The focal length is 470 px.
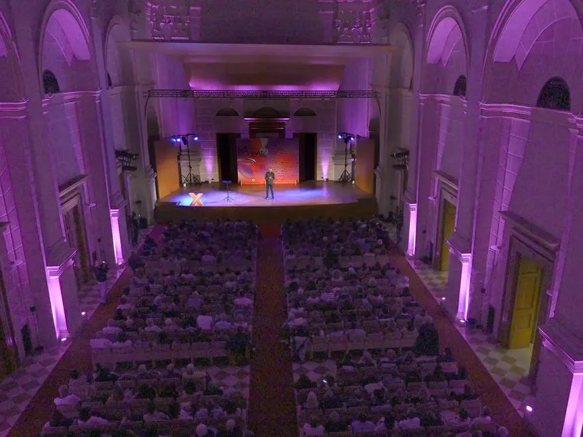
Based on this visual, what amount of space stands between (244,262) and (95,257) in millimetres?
5003

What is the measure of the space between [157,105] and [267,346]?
1477 centimetres

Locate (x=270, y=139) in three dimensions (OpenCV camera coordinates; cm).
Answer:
(-111, -413, 2498)

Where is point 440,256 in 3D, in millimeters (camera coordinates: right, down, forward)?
(4939, 1265, 15667)

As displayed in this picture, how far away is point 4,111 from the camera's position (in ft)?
32.3

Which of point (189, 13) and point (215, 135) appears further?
point (215, 135)

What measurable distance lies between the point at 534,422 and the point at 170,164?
18887 mm

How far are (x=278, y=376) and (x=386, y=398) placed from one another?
2828 mm

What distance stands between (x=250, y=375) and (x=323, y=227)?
8.23 meters

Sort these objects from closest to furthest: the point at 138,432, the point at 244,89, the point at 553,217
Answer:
the point at 138,432 → the point at 553,217 → the point at 244,89

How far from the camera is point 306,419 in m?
8.16

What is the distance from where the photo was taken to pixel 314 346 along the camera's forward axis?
10708mm

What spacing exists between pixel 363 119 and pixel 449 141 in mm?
9281

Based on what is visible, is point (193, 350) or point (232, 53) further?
point (232, 53)

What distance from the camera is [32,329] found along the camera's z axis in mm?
11254

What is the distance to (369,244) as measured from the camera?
16.3 meters

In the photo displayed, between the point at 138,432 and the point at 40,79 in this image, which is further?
the point at 40,79

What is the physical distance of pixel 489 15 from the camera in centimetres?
1025

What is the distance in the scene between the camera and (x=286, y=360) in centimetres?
1091

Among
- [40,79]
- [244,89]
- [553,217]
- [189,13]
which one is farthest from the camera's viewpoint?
[244,89]

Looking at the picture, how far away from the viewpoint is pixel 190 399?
853 cm

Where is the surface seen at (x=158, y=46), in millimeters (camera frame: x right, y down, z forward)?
(-5538, -7144, 19766)

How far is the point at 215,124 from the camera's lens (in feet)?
84.2
